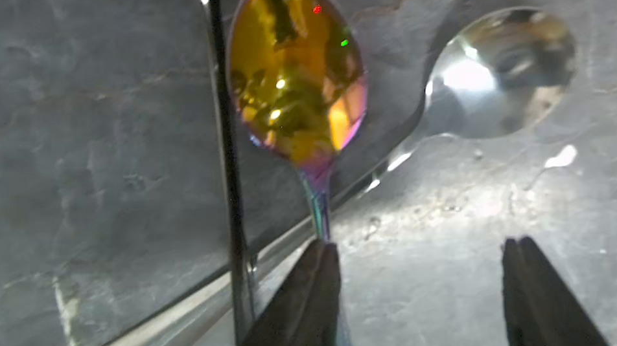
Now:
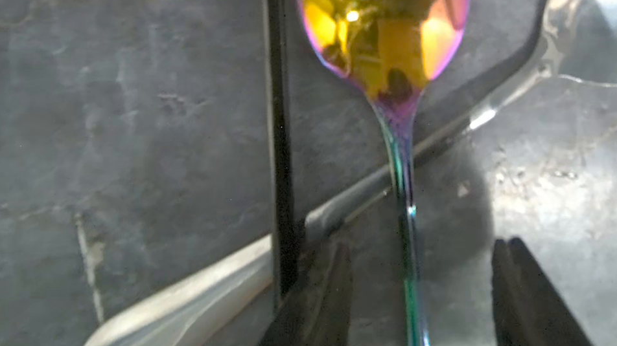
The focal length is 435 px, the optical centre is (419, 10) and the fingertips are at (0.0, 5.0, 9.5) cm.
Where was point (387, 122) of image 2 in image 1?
[308, 183]
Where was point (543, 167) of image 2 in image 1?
[434, 204]
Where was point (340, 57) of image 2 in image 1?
[269, 139]
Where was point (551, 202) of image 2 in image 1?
[442, 231]
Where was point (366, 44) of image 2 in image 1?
[288, 129]
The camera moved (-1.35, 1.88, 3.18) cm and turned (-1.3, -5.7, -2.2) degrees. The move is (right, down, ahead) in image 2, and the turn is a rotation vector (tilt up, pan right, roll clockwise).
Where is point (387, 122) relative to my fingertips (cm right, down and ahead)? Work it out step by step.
Same point in image 1: (308, 183)
Lens distortion: small, but non-square pixels can throw off triangulation
Depth ≈ 9.2 cm
Right of the camera ≈ -0.7 cm
Down from the camera ≈ 2.2 cm
Offset = (right, down, depth) - fingertips = (-0.7, 2.2, 9.2) - (0.0, 5.0, 9.5) = (-0.7, -2.8, -0.3) cm
Would the fingertips close on that exact spot? no
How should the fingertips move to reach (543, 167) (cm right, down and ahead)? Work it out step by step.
Same point in image 1: (434, 204)
Lens distortion: small
With the camera's turn undone = (434, 204) rotated by (1.3, 5.7, 2.2) degrees = (470, 195)
Disparity in x = 470 - 543 = -73 px
Pixels from centre = 470 - 419 = 51 px
Depth = (focal length × move right - pixels from centre × move ahead) / disparity = (435 × (-1.35) - 51 × 3.18) / (-73) = (-587.25 - 162.18) / (-73) = -749.43 / (-73) = 10.3 cm
Right of the camera ≈ 2.9 cm
Down from the camera ≈ 3.5 cm
Offset = (right, down, depth) - fingertips = (2.9, 3.5, 10.3) - (0.0, 5.0, 9.5) = (2.9, -1.5, 0.8) cm
Would the fingertips close on that exact spot? maybe
